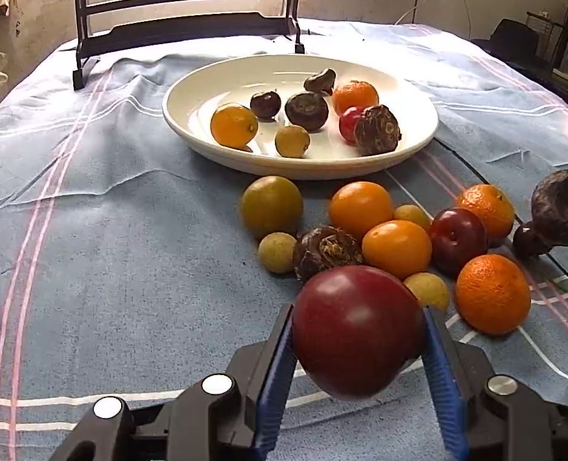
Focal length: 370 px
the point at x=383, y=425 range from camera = 140 mm
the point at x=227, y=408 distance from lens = 76 mm
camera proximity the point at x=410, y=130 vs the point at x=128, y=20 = The point at x=410, y=130
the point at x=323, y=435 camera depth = 139 mm
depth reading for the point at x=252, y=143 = 307 mm
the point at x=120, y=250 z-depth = 219 mm
